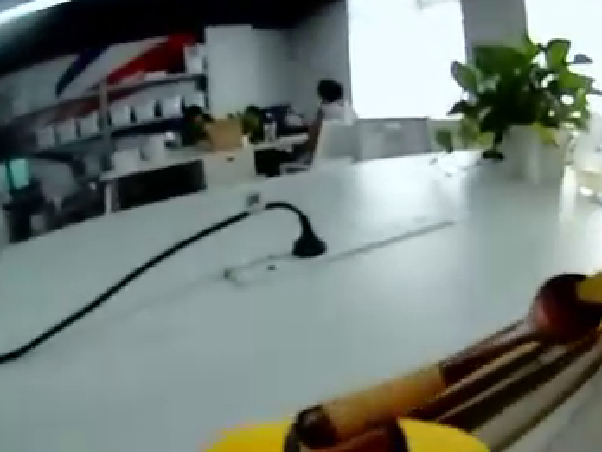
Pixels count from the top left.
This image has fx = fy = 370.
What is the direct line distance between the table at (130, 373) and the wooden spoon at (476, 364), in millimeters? Around 213 mm, point to point.
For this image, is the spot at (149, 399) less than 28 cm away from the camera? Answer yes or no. Yes.
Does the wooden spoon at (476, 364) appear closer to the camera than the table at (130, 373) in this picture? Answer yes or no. Yes.
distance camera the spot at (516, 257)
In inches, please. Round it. I'd say 13 in.
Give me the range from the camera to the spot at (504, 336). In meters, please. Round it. Around 0.17 m.
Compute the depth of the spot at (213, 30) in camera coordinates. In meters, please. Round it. Depth: 4.45 m.
